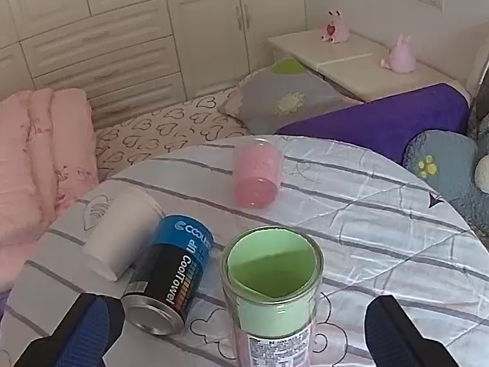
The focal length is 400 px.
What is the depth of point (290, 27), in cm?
212.4
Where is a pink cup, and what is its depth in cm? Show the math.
Location: (258, 158)
Edge pixels: (258, 139), (258, 207)
Span in the image = 207 − 139 = 68 px
Physical span ≈ 8.4 cm
Depth = focal length × physical span ÷ span in the image = 400 × 8.4 ÷ 68 = 49.4 cm
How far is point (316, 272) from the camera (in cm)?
24.0
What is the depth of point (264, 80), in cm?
145.1
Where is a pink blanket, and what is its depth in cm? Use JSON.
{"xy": [8, 167], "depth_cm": 101.3}
